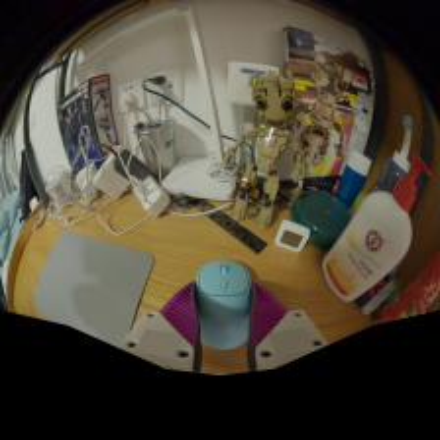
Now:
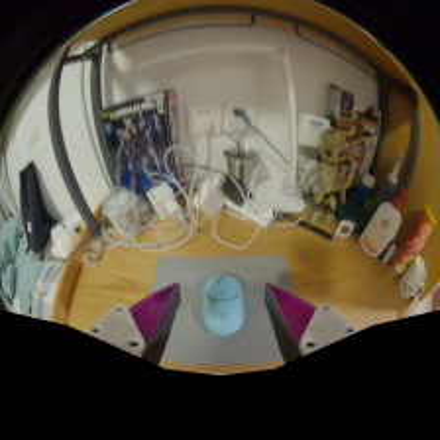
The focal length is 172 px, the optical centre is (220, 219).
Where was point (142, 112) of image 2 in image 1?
[76, 100]
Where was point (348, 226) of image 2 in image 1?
[299, 233]
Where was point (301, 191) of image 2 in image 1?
[234, 171]
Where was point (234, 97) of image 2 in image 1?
[156, 66]
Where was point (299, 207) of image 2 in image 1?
[220, 192]
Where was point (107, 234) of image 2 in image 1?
[50, 206]
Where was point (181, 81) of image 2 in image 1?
[114, 65]
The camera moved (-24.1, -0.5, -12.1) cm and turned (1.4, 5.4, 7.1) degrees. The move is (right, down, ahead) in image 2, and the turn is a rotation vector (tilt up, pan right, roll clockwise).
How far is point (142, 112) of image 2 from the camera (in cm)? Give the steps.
Match in image 1: (76, 100)
Lens distortion: too large to triangulate
Depth ~ 30.3 cm
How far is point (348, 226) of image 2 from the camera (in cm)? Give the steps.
Match in image 1: (299, 233)
Lens distortion: too large to triangulate
Depth ~ 34.7 cm
